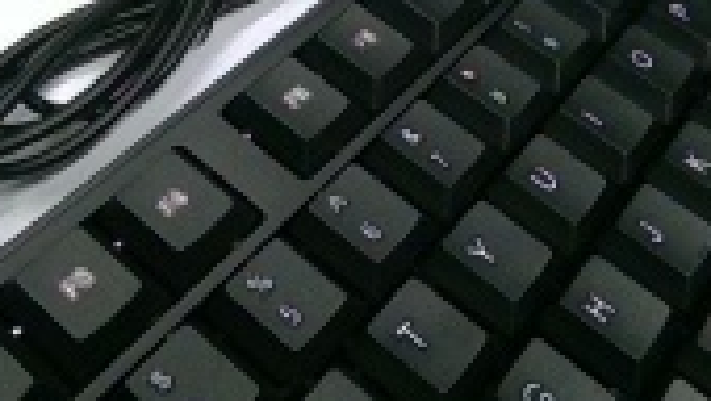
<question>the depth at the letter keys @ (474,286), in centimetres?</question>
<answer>14.1 centimetres</answer>
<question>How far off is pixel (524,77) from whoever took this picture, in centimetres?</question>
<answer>16.5 centimetres</answer>
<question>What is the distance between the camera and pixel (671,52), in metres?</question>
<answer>0.176 metres</answer>
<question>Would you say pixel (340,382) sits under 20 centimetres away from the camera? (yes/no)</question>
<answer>yes</answer>
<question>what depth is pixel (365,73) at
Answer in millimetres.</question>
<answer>159 millimetres</answer>
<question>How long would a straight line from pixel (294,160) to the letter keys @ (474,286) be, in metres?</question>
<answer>0.035 metres</answer>
